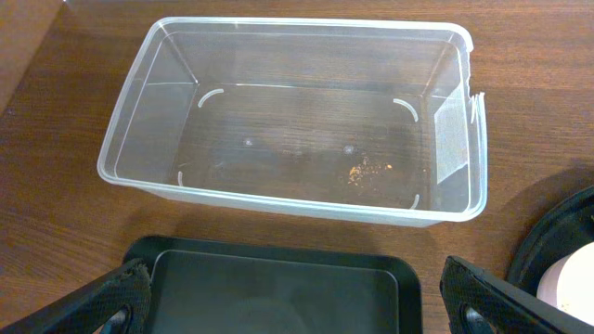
How far away is the shallow black tray seen at column 232, row 288 from the hand's fingertips, in centimetres? Answer: 23.3
